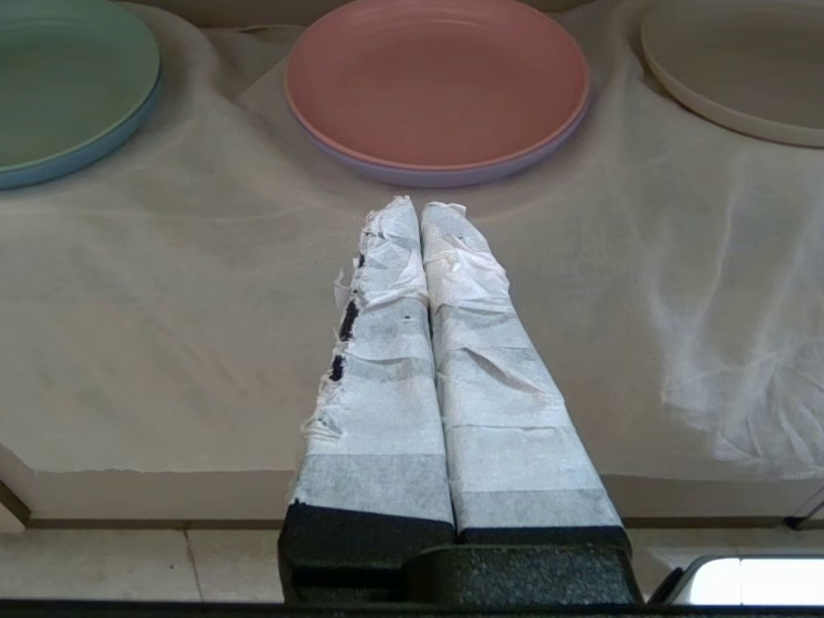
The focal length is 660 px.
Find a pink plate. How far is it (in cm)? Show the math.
Pixel: (436, 76)
Edge pixels: (284, 87), (589, 87)
Size in the image = 589 − 284 = 305 px
Real size ≈ 19.7 cm
Distance from the camera = focal length × real size / size in the image = 660 × 19.7 / 305 = 42.6 cm
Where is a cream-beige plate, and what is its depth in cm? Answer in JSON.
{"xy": [806, 59], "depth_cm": 46.4}
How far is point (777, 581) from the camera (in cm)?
45.0
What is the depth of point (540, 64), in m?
0.458
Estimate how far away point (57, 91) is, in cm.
47.1
